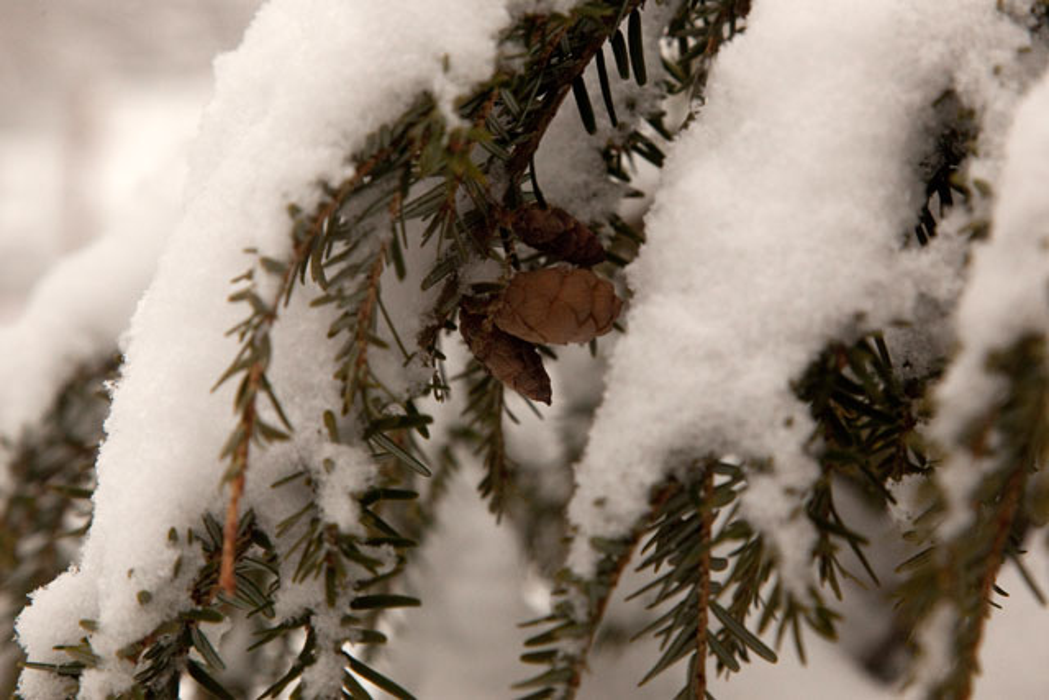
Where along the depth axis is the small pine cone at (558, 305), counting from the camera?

168 mm.

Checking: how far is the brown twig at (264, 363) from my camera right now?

144 mm.

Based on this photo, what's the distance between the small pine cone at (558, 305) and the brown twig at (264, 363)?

48 mm.

